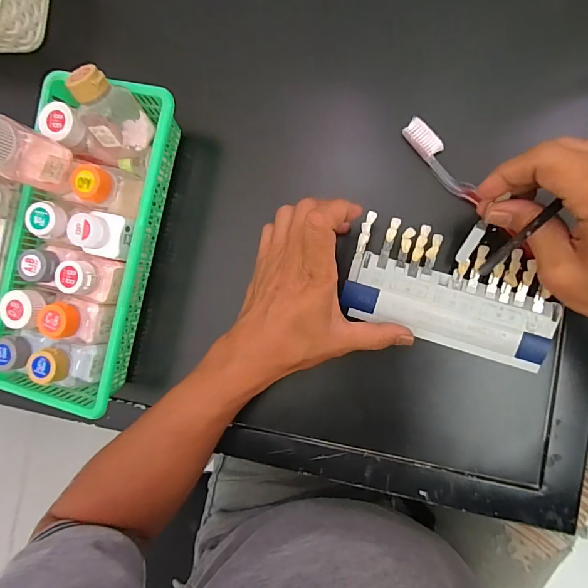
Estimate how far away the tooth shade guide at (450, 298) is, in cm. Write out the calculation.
Endpoints: (352, 260), (559, 323)
True span: about 18.6 cm
Apparent span = sqrt((559 - 352)^2 + (323 - 260)^2) = 216 px
Focal length: about 390 px
Depth = focal length * true span / apparent span = 390 * 18.6 / 216 = 33.6 cm
